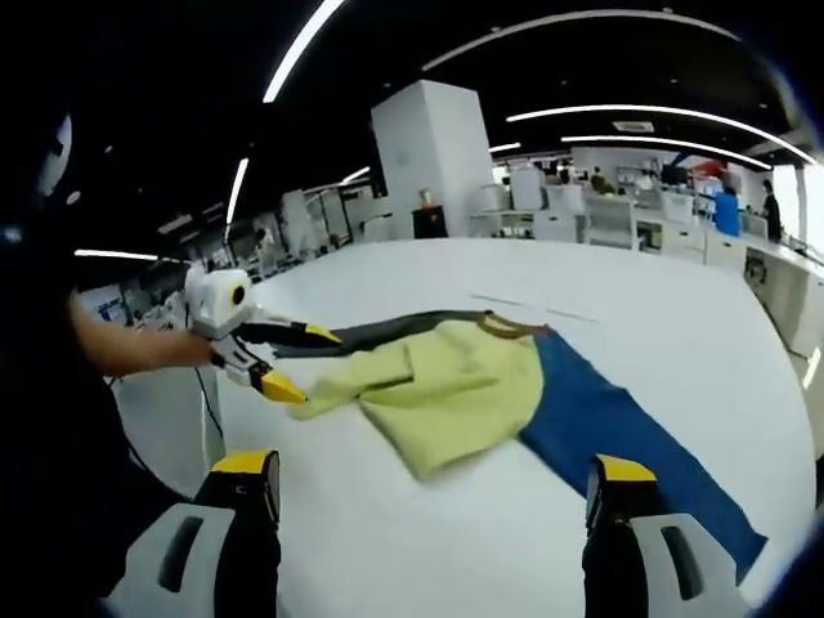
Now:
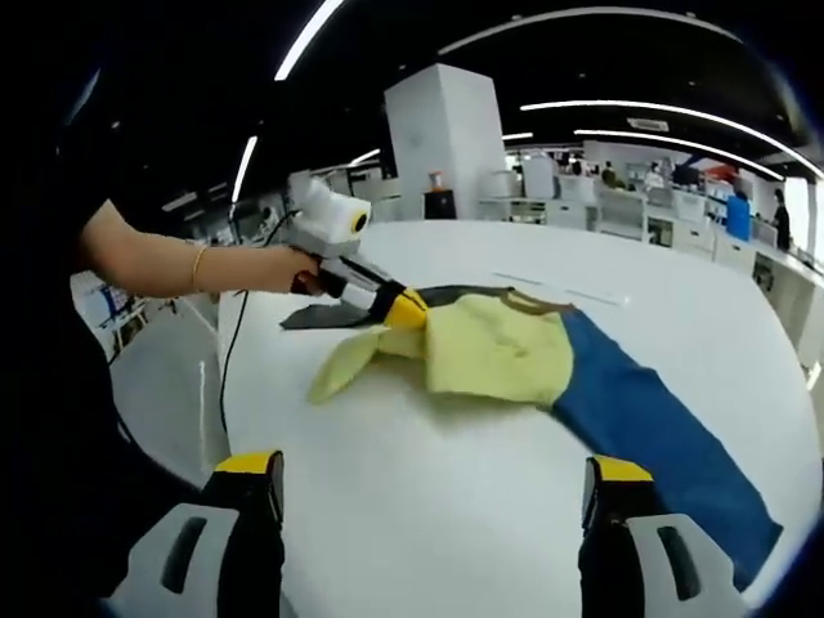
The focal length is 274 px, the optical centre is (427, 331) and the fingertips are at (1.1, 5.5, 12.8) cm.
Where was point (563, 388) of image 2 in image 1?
[531, 413]
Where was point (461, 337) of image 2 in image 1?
[436, 366]
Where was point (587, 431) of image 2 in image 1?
[555, 457]
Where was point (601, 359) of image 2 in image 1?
[572, 382]
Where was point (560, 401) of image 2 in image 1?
[528, 427]
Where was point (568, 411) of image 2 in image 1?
[536, 437]
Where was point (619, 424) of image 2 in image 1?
[587, 447]
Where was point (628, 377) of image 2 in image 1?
[599, 399]
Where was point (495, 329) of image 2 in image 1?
[470, 356]
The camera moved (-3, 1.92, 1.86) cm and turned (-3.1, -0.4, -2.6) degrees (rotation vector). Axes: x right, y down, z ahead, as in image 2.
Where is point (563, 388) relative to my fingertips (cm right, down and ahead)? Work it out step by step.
Match in image 1: (531, 413)
Lens distortion: too large to triangulate
Depth by eye ≈ 24.5 cm
Right of the camera ≈ 13.5 cm
Down from the camera ≈ 5.6 cm
From the fingertips = (right, down, depth) − fingertips = (13.5, 5.6, 24.5) − (1.1, 5.5, 12.8) = (12.4, 0.1, 11.7) cm
If I closed now, would that point be between the fingertips? no
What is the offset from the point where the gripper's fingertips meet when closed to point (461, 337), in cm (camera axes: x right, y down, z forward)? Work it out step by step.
Match in image 1: (436, 366)
Lens distortion: small
Without the rotation = (436, 366) rotated by (3.1, 0.4, 2.6) degrees = (437, 351)
Shift in x = 437 − 461 = -24 px
Pixels from centre = 437 − 427 = 10 px
Depth = (focal length × move right − pixels from centre × move ahead) ÷ shift = (274 × (-3) − 10 × 1.86) ÷ (-24) = (-822 − 18.6) ÷ (-24) = -840.6 ÷ (-24) = 35.0 cm
Right of the camera = (x − centre x) × depth ÷ focal length = (461 − 427) × 35.0 ÷ 274 = 4.3 cm
Down from the camera = (y − centre y) × depth ÷ focal length = (337 − 331) × 35.0 ÷ 274 = 0.8 cm
From the fingertips = (right, down, depth) − fingertips = (4.3, 0.8, 35.0) − (1.1, 5.5, 12.8) = (3.2, -4.7, 22.2) cm
If I closed now, would that point be between the fingertips? no
